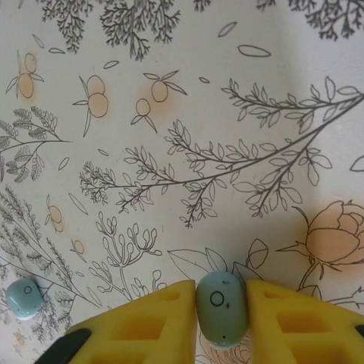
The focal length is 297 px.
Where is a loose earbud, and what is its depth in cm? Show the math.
Position in the image: (25, 297)
Opposite edges: (16, 281), (32, 316)
Size in pixels = √((32 - 16)² + (316 - 281)²) = 38 px
Real size ≈ 2.1 cm
Depth = focal length · real size / size in pixels = 297 · 2.1 / 38 = 16.4 cm
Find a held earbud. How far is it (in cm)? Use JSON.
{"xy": [221, 303], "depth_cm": 8.8}
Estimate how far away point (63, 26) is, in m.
0.108
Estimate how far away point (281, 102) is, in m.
0.075
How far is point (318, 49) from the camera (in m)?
0.067
